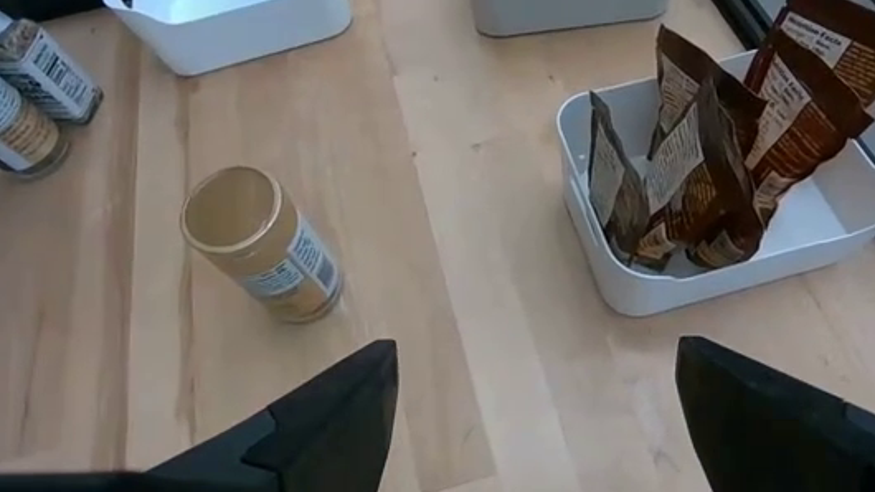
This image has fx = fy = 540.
Q: Which side of the fingers is the white tray seen at (851,202) on, and how far over?
(A) left: 23.7 centimeters (B) right: 23.7 centimeters
A: (B) right: 23.7 centimeters
Q: How far ahead of your fingertips is the white tray seen at (851,202), counting only the way the gripper faces?
(A) 25.7 centimeters (B) 46.7 centimeters
A: (A) 25.7 centimeters
